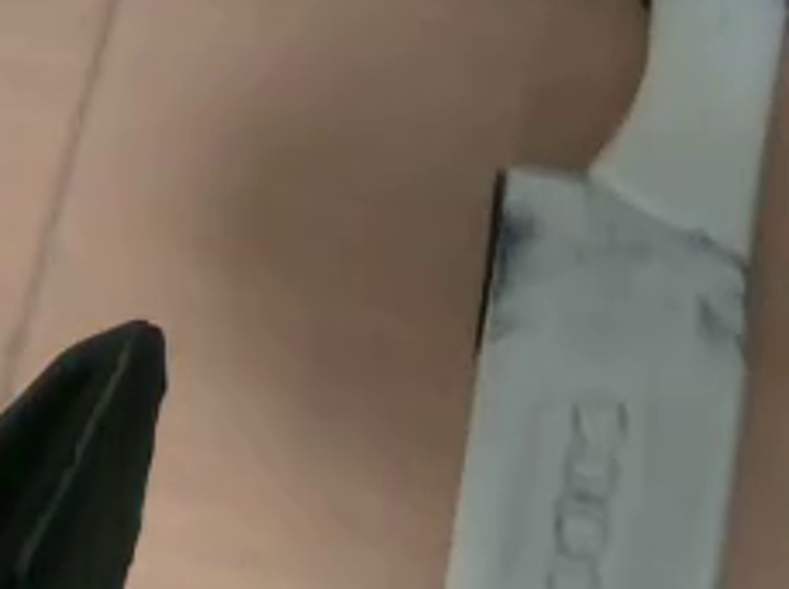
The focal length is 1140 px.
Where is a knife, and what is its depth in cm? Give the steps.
Pixel: (590, 563)
Opposite edges: (478, 353), (743, 394)
Span in pixels = √((743 - 478)² + (394 - 353)²) = 268 px
Real span ≈ 4.4 cm
Depth = focal length · real span / span in pixels = 1140 · 4.4 / 268 = 18.7 cm
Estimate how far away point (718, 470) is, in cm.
18.3
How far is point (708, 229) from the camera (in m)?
0.187
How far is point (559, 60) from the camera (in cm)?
21.1
